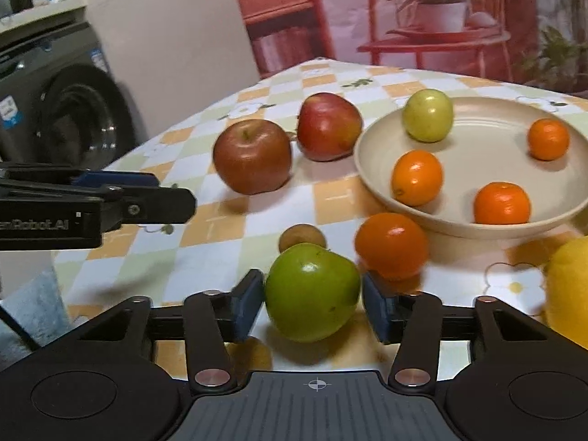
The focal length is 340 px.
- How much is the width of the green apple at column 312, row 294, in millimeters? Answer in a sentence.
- From the image, the width of the green apple at column 312, row 294 is estimated at 40mm.
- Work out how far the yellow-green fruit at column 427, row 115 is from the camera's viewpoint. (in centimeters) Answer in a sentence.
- From the lens, the yellow-green fruit at column 427, row 115 is about 27.3cm away.
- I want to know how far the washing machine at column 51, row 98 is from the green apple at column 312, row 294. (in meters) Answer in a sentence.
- The estimated distance from the green apple at column 312, row 294 to the washing machine at column 51, row 98 is 1.088m.
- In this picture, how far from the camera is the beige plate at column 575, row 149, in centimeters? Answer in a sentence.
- Looking through the camera, the beige plate at column 575, row 149 is about 21.8cm away.
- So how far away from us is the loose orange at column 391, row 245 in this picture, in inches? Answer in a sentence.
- The camera is separated from the loose orange at column 391, row 245 by 6.8in.
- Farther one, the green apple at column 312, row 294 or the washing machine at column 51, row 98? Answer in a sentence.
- As for the green apple at column 312, row 294 and the washing machine at column 51, row 98, the farther away is the washing machine.
